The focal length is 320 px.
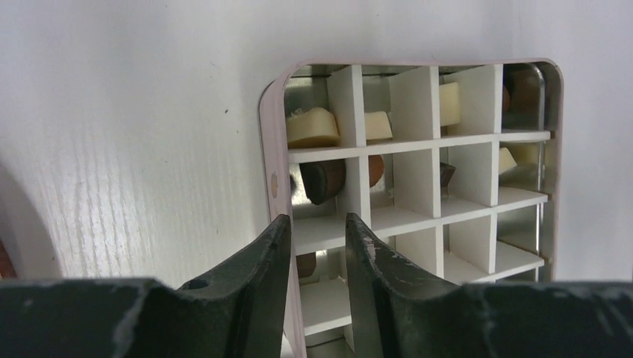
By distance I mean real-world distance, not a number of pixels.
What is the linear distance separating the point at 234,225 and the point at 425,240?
11.6 cm

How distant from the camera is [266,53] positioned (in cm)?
18.8

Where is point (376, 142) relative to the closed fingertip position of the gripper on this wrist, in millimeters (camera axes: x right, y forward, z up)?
(32, 30, 39)

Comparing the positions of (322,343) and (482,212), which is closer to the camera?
(482,212)

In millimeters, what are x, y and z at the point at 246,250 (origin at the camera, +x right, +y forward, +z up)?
(-23, 99, -22)

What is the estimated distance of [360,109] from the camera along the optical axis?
16.0cm

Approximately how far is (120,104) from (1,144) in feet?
0.180

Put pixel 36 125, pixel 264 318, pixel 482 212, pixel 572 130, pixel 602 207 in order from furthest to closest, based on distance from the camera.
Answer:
pixel 602 207 > pixel 572 130 > pixel 482 212 > pixel 36 125 > pixel 264 318

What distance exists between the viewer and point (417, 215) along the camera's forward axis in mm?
193

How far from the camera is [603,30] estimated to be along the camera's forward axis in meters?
0.280

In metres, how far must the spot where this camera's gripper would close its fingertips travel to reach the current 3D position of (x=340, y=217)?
0.048

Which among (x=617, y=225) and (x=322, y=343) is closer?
(x=322, y=343)

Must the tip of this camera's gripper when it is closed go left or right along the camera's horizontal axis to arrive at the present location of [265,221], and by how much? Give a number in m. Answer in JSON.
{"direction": "left", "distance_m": 0.033}

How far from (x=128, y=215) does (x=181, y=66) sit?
87 mm

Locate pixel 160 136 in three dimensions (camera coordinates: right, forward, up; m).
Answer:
(-0.089, 0.176, 0.024)

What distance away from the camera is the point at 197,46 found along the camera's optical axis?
0.176 metres

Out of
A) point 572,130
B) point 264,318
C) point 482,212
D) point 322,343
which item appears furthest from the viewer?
point 572,130

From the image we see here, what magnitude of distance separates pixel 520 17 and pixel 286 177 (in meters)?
0.235

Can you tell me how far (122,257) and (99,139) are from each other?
0.214 feet

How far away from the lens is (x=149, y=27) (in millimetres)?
167

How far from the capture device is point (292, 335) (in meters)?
0.163

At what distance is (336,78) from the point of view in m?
0.171

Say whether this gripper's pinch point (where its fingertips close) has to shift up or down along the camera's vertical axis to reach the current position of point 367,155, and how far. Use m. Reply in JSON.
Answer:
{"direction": "up", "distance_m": 0.031}

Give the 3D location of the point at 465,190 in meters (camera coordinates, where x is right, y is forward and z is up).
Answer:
(0.097, 0.218, -0.007)

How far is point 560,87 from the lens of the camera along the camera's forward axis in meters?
0.196

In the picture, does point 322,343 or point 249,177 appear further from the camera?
point 322,343

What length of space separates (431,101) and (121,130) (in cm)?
16.7
